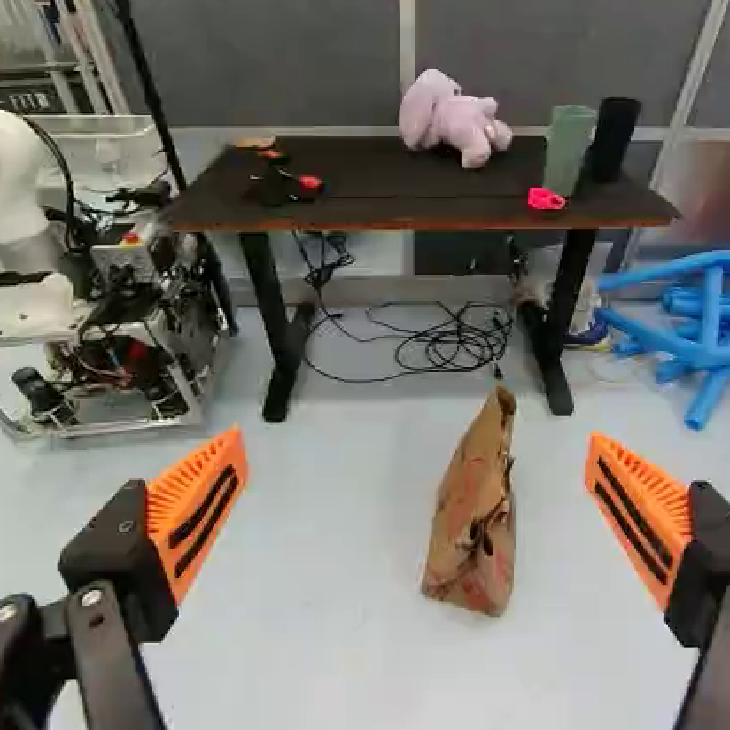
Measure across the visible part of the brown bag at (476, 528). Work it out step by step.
Physical size ≈ 47.7 cm
Opposite edges: (463, 607), (501, 385)
Size in pixels = √((501 − 463)² + (607 − 385)²) = 225 px
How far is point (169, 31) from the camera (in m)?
1.187
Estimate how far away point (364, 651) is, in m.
0.848
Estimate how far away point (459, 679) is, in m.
0.813
